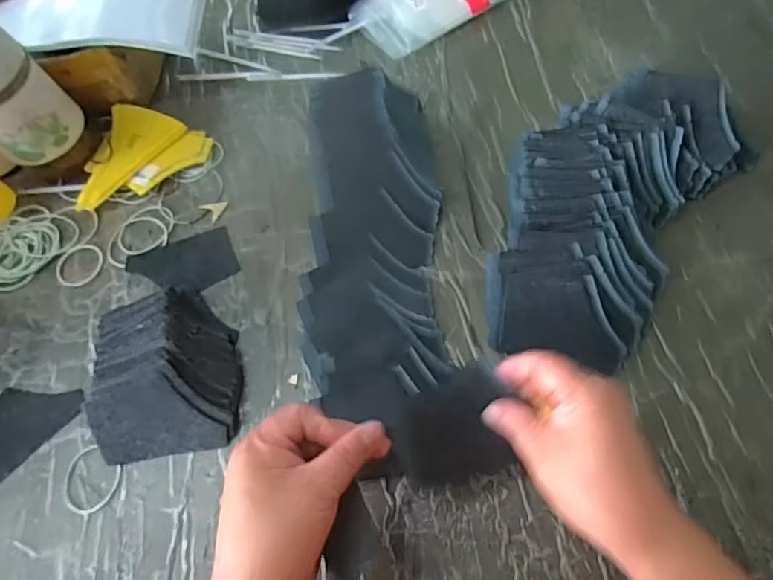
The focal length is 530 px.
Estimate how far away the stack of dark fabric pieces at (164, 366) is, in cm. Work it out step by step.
Endpoints: (164, 288), (164, 457)
Actual size: about 13.4 cm
Size in the image = 457 - 288 = 169 px
Distance from the camera = focal length * actual size / size in the image = 530 * 13.4 / 169 = 42.0 cm
